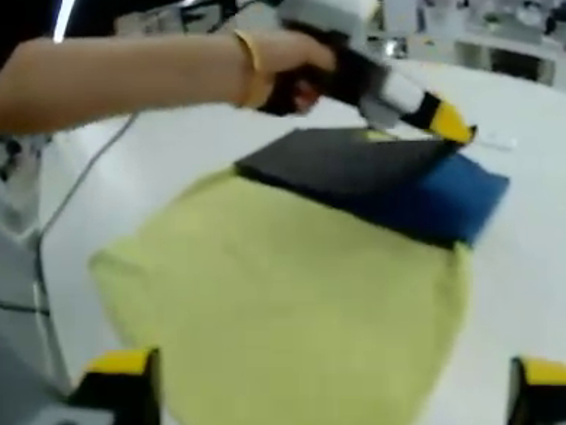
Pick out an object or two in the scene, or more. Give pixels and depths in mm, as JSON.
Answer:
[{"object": "garment", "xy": [302, 332], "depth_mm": 204}]

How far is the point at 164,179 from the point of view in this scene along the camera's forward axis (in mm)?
464

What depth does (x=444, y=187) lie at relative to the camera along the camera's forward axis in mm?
297

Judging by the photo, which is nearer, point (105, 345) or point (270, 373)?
point (270, 373)

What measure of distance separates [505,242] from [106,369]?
29.9 centimetres

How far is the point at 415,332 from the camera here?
18.0 centimetres

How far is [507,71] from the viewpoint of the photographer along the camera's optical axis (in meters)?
2.273

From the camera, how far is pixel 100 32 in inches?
166.73

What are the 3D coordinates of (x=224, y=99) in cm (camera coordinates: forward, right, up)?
(18.4, -3.9, 7.2)

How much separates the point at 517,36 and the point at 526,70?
0.781 meters

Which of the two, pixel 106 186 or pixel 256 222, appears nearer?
pixel 256 222

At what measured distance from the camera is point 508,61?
2217 millimetres

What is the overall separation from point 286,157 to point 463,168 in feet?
0.777

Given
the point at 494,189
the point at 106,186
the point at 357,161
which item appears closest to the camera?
the point at 494,189

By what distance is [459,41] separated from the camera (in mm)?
1779

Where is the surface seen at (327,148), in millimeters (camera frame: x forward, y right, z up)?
(425, 62, 91)

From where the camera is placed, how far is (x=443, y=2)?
308.0 cm

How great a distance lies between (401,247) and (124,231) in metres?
0.335
